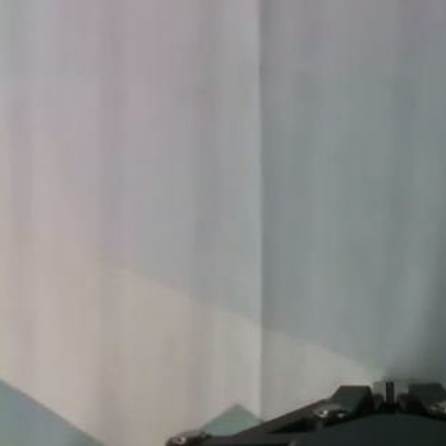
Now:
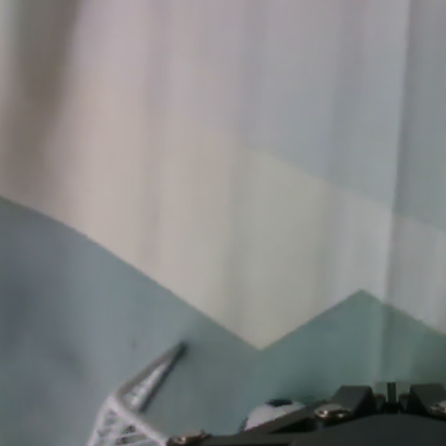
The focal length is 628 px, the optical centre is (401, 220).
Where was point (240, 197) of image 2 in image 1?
[109, 314]
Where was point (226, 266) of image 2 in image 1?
[100, 383]
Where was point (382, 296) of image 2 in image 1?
[257, 409]
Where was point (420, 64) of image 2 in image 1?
[280, 180]
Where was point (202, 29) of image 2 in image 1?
[62, 152]
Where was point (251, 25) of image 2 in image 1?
[110, 146]
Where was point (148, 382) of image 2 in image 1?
out of view
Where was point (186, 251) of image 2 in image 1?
[60, 369]
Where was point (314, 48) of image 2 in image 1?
[173, 166]
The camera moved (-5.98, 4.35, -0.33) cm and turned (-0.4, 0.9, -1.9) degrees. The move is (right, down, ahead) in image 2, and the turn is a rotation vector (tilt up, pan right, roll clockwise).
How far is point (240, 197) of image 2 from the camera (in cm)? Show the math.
Same point in image 1: (109, 314)
Lens distortion: small
Corrected for the turn = (109, 314) rotated by (0.4, -0.9, 1.9) degrees = (94, 300)
Parallax in x = 94 - 240 = -146 px
Pixels from centre = 94 - 401 = -307 px
Depth = (focal length * move right - pixels from centre * move ahead) / parallax = (628 * (-5.98) - (-307) * (-0.33)) / (-146) = (-3755.44 - 101.31) / (-146) = -3856.75 / (-146) = 26.4 cm
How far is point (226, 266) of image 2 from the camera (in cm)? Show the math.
Same point in image 1: (100, 383)
Lens distortion: small
Corrected for the turn = (100, 383) rotated by (0.4, -0.9, 1.9) degrees = (83, 369)
Parallax in x = 83 - 226 = -143 px
Pixels from centre = 83 - 401 = -318 px
Depth = (focal length * move right - pixels from centre * move ahead) / parallax = (628 * (-5.98) - (-318) * (-0.33)) / (-143) = (-3755.44 - 104.94) / (-143) = -3860.38 / (-143) = 27.0 cm
